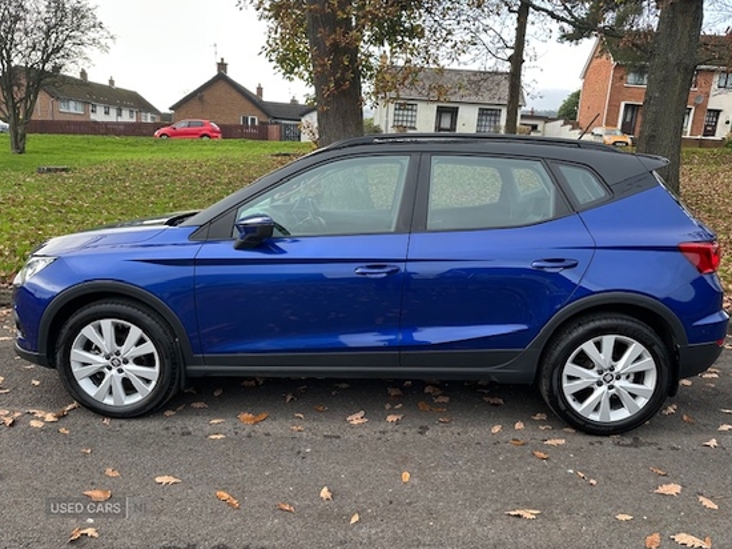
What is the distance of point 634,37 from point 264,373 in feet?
45.5

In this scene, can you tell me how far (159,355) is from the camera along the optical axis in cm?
373

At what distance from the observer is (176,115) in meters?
56.3

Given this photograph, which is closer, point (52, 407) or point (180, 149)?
point (52, 407)

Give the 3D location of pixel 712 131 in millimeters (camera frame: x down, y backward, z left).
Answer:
(-9510, -39755, -23052)

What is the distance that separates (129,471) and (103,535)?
0.53 meters

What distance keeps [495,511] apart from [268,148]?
24982mm

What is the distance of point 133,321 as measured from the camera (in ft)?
12.1

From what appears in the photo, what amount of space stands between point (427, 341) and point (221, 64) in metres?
57.3

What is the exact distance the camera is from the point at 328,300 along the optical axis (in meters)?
3.60

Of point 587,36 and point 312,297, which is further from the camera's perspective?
point 587,36

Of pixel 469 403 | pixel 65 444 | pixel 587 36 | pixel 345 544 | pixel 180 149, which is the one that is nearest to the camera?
pixel 345 544

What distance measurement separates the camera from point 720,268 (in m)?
7.47

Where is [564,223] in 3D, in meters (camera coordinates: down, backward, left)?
(-0.31, -3.61, -1.20)

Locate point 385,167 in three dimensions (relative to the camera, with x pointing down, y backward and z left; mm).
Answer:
(-678, -3790, -122)

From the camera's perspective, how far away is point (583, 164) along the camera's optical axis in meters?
3.75

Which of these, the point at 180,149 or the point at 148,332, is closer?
the point at 148,332

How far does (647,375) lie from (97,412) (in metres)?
3.45

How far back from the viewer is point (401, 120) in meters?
41.3

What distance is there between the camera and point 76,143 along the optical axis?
27.9 m

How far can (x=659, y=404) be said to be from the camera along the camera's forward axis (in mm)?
3671

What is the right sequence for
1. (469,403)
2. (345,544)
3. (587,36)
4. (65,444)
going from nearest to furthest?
(345,544)
(65,444)
(469,403)
(587,36)

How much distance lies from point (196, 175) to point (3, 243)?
7.71 meters
